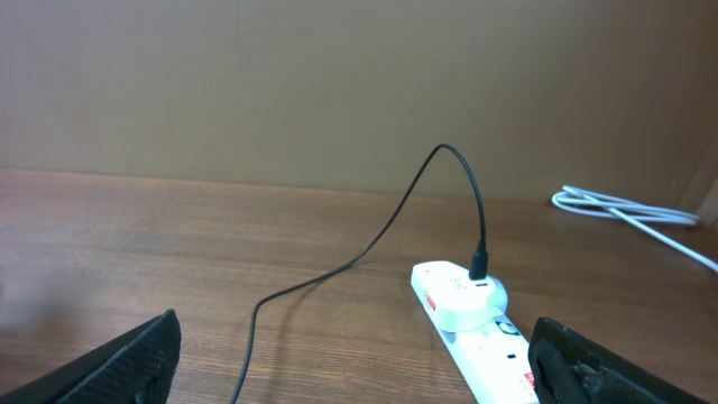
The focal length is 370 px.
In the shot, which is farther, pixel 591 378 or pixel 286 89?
pixel 286 89

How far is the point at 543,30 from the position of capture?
1.661 ft

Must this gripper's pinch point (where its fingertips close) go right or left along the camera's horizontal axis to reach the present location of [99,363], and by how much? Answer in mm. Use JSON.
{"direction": "left", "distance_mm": 47}

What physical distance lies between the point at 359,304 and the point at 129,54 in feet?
1.722

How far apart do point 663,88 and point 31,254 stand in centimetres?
87.0

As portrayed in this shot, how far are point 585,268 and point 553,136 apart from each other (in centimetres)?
22.6

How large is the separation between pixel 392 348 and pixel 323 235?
0.204 meters

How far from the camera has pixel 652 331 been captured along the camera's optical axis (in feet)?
1.150

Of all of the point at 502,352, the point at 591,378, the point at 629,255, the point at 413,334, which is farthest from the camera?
the point at 629,255

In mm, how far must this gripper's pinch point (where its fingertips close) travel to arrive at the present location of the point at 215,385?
243

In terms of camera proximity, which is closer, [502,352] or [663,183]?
[502,352]

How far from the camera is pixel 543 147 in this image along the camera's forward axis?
0.578 meters

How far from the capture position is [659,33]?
1.627ft

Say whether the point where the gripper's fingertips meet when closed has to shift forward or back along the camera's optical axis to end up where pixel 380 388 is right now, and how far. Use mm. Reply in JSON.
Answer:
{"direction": "forward", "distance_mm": 191}

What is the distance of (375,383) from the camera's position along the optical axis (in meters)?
0.289

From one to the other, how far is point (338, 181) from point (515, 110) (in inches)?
11.97

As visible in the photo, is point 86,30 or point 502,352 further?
point 86,30

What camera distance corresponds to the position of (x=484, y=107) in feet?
1.831

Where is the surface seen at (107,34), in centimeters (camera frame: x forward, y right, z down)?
(55.1, -38.0, -25.6)

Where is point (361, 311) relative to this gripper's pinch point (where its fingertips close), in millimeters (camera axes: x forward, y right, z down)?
(268, 6, 75)

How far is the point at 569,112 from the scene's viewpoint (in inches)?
21.72

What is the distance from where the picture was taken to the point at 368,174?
62.1 centimetres

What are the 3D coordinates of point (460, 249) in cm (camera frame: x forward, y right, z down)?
(47.1, 13.6, 6.3)

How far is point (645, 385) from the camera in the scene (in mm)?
61

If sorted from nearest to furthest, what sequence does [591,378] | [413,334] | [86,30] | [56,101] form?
[591,378] → [413,334] → [86,30] → [56,101]

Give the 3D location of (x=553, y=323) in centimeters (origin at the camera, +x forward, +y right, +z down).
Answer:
(8.7, 4.8, 2.9)

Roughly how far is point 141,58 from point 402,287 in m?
0.525
